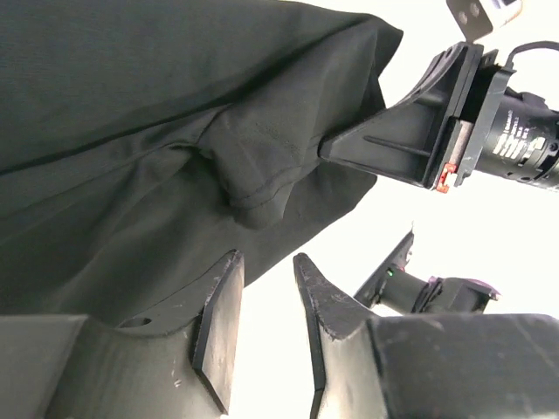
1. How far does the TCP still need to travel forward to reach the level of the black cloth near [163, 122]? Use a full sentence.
Measured along the approach axis, the fingertips are short of the black cloth near [163, 122] by 0.055 m.
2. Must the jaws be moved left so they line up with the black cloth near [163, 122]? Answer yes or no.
Yes.
